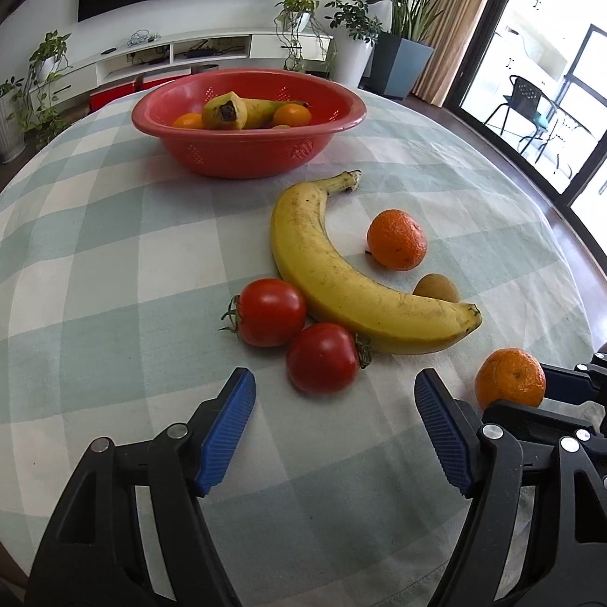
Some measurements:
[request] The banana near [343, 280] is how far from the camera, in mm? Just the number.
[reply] 134
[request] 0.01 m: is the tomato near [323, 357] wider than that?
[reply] Yep
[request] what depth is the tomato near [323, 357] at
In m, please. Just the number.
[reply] 0.12
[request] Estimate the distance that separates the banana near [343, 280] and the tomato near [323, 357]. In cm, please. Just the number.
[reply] 4
